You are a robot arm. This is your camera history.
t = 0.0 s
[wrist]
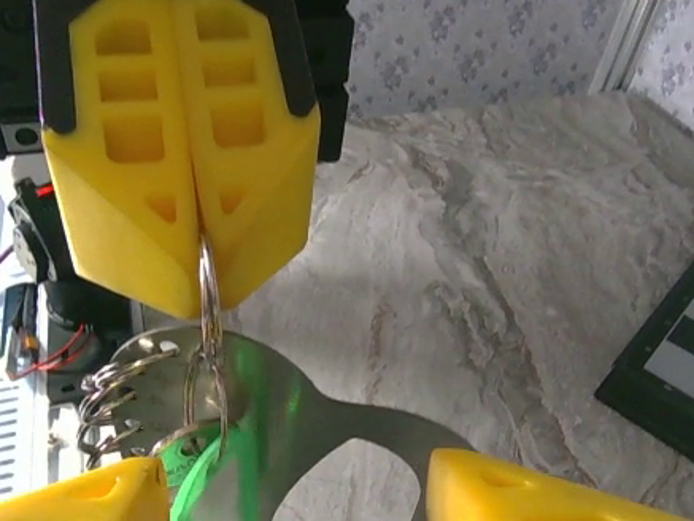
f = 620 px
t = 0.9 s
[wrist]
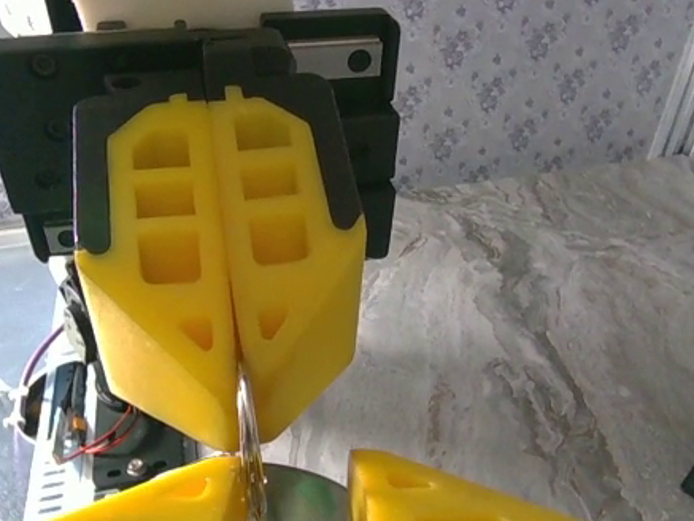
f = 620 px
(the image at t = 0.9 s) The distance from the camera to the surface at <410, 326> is 60.9 cm.
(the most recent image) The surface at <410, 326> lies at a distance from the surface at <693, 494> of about 25.6 cm.
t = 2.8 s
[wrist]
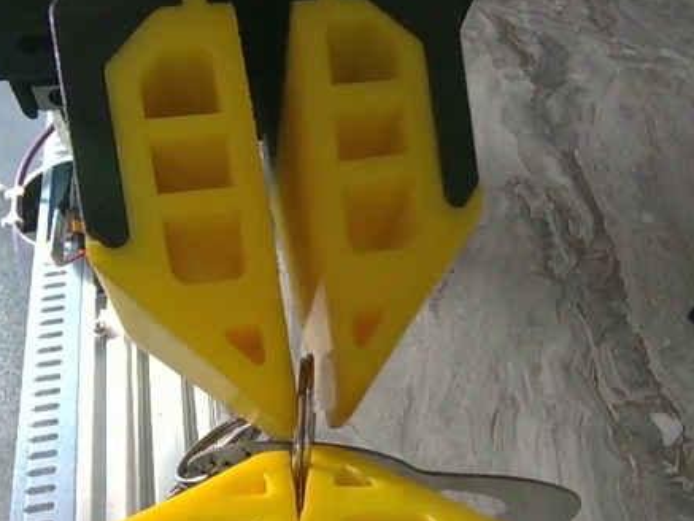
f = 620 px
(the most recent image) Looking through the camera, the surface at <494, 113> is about 58.7 cm away.
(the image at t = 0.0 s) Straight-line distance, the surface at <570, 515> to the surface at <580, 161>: 76.3 cm.
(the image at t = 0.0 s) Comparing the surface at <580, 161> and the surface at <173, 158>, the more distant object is the surface at <580, 161>.
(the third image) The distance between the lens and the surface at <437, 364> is 43.8 cm.
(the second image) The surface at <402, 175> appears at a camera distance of 86.3 cm.
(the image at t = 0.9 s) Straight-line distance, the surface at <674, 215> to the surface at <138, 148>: 78.9 cm.
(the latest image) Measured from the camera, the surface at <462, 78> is 9.5 cm away.
